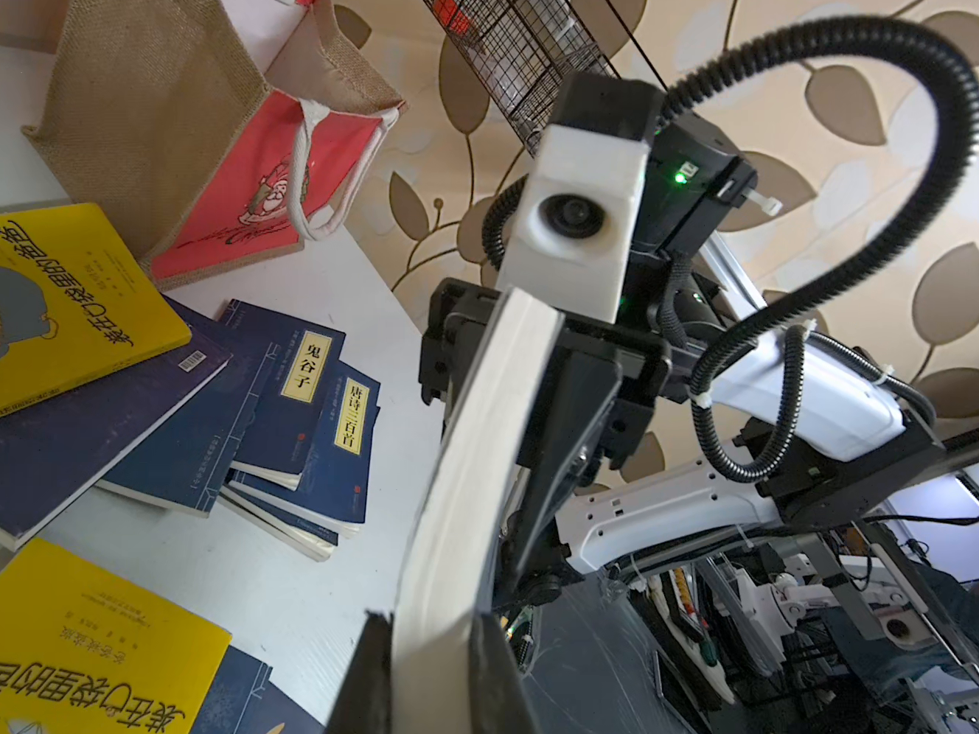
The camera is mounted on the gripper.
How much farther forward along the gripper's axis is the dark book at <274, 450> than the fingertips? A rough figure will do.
approx. 294 mm
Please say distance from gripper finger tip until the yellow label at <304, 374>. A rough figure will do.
approx. 431 mm
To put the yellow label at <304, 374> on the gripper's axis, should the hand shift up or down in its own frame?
down
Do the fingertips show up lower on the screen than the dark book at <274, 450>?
yes
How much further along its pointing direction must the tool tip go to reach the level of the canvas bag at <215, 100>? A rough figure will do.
approx. 384 mm
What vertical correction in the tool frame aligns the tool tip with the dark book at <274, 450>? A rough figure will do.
down: 176 mm
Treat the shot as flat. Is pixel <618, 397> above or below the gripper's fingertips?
above
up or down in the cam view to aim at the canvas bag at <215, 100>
up
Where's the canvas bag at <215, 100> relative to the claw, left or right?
left
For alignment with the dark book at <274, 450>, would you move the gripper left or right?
left
